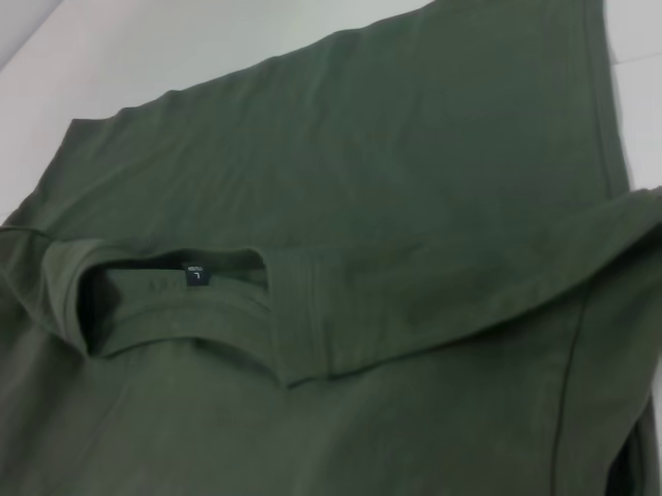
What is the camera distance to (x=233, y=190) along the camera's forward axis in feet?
1.495

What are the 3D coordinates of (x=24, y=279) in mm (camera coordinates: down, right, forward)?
(23, -248, 503)

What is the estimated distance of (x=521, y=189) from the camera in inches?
12.74

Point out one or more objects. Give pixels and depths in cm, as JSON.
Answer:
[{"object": "shirt", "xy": [341, 258], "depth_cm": 35.2}, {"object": "label", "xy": [198, 276], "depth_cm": 40.3}]

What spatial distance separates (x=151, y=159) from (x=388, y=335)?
335 mm

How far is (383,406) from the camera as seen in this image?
272 millimetres

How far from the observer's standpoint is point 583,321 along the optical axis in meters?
0.261

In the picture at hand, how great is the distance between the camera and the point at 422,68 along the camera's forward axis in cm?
44.1

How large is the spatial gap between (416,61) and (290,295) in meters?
0.207

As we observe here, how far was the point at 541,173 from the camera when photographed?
0.325 metres

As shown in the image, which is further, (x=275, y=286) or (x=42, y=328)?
(x=42, y=328)

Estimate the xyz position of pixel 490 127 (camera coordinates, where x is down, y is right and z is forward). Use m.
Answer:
(-0.072, 0.090, 0.367)

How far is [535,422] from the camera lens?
24.2 cm

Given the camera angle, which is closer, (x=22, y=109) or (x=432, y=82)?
(x=432, y=82)

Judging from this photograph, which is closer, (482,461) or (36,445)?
(482,461)

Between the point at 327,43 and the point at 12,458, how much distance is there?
38.7 centimetres

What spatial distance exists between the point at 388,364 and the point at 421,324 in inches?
0.95

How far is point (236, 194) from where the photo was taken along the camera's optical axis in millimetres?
450
